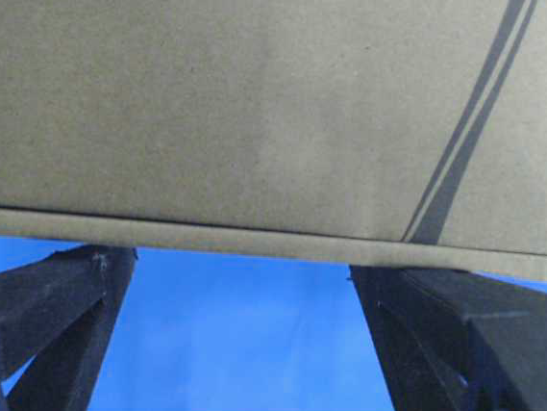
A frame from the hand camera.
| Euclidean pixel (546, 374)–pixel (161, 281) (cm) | 33.4 |
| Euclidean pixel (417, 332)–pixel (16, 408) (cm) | 8.1 |
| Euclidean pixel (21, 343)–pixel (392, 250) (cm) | 6.7 |
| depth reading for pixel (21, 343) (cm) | 9.8 |
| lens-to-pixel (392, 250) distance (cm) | 11.5 |
